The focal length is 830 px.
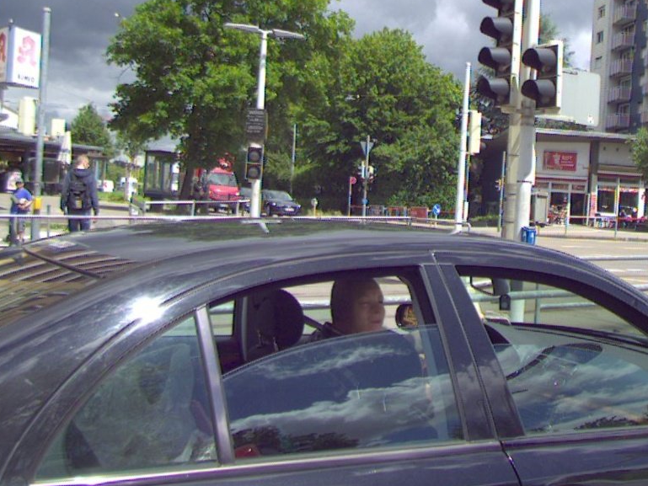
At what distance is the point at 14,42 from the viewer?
23.3m

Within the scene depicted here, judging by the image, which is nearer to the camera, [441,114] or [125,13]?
[125,13]

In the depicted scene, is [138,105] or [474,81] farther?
[138,105]

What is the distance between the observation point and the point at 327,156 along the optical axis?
6328cm

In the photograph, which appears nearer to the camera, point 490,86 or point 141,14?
point 490,86

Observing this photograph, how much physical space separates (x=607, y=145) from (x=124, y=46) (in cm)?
3840

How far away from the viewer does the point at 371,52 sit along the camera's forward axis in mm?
63196

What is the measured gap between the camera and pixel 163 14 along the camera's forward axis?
29.5 metres

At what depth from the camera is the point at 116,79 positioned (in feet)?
107

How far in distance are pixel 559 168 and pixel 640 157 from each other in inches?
230

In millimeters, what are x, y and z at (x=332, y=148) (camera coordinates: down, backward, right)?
(-7006, -63865, 776)

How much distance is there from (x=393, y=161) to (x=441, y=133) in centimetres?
390

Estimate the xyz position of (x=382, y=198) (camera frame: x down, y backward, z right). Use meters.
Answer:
(-3.17, -60.20, 4.41)

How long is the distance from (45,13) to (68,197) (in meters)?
3.00

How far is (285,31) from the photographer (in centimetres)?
3020

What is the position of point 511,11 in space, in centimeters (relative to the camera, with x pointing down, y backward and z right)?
(-202, -733, 171)

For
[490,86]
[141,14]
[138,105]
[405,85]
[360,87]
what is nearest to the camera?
[490,86]

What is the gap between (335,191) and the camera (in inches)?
2708

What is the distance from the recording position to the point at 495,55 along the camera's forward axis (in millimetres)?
7277

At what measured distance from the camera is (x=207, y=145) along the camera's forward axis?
3359 cm

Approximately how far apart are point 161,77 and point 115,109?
2817 millimetres

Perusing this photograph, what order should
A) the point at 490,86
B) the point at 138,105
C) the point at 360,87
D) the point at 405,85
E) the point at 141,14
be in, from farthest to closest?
the point at 360,87
the point at 405,85
the point at 138,105
the point at 141,14
the point at 490,86

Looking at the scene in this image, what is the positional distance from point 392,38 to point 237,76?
3649 centimetres
